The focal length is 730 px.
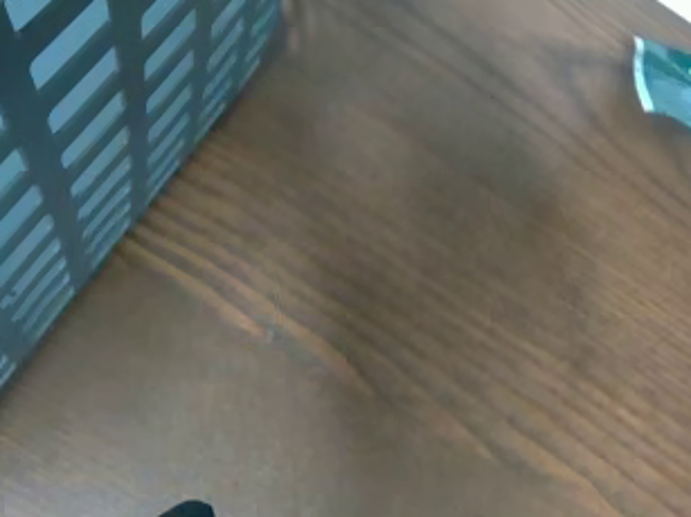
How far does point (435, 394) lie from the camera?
15.08 inches

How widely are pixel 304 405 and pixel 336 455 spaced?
1.15 inches

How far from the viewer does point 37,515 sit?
0.343 meters

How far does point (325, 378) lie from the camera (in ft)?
1.241

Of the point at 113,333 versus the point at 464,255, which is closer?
the point at 113,333

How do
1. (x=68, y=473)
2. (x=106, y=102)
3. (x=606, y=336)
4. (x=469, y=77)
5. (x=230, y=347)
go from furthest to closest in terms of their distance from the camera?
(x=469, y=77) > (x=606, y=336) > (x=230, y=347) > (x=68, y=473) > (x=106, y=102)

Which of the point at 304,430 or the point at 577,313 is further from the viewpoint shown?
the point at 577,313

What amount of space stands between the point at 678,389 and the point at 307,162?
252mm

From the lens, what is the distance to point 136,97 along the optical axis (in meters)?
0.244

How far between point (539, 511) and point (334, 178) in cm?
21.2

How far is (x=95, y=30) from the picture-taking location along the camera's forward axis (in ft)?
0.624

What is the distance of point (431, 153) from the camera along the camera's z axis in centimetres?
42.9

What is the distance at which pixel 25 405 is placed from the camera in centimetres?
35.7

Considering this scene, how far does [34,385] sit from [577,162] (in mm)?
317

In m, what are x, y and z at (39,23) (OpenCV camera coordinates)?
(-0.061, -0.048, 0.166)

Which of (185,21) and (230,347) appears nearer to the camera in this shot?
(185,21)

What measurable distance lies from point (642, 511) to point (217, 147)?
0.305 meters

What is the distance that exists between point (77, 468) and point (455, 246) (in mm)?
215

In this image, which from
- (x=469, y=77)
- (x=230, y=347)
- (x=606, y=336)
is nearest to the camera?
(x=230, y=347)

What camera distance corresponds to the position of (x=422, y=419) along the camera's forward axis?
378mm

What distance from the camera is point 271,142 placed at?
1.365 ft

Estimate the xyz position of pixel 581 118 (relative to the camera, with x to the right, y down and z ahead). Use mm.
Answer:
(152, -91, 455)

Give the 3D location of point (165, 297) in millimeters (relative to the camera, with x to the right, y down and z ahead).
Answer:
(-85, 20, 381)
